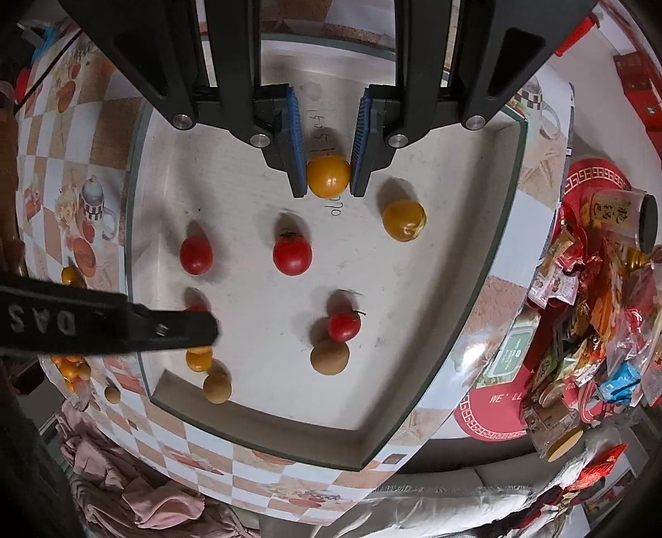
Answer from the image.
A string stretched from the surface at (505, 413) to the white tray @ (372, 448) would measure 52.7 cm.
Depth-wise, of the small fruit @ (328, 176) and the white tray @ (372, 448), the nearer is the small fruit.
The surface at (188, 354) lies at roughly 16.3 cm from the camera.
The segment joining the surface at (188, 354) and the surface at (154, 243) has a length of 8.6 cm.
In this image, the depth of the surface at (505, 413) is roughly 42.1 cm.
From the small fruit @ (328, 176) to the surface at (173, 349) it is 10.6 cm.
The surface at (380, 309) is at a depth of 15.5 cm.
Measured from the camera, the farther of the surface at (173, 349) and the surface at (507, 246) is the surface at (507, 246).
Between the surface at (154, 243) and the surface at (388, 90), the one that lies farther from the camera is the surface at (154, 243).
